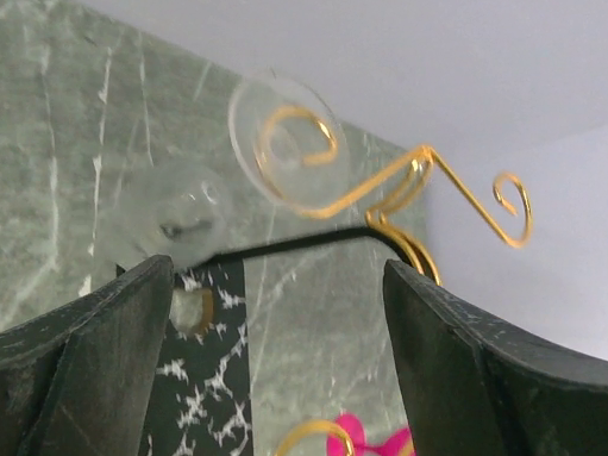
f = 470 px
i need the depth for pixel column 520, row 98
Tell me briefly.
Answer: About 0.660 m from the camera.
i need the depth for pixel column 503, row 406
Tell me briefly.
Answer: About 0.081 m from the camera.
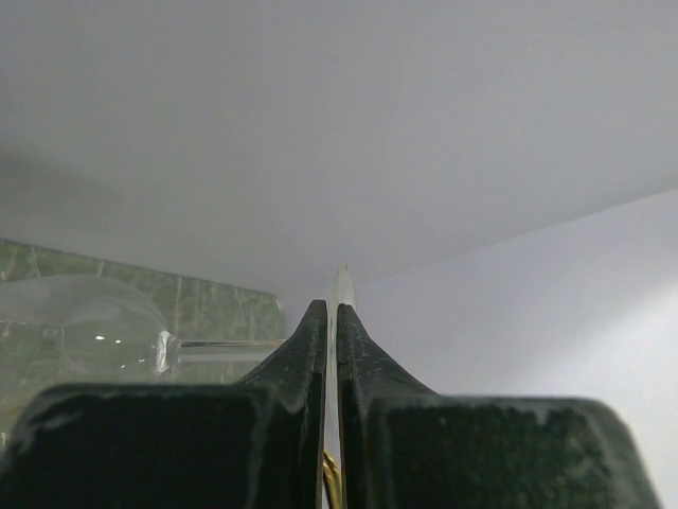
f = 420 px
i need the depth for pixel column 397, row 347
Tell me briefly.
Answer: About 0.911 m from the camera.
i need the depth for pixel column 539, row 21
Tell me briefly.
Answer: About 0.299 m from the camera.
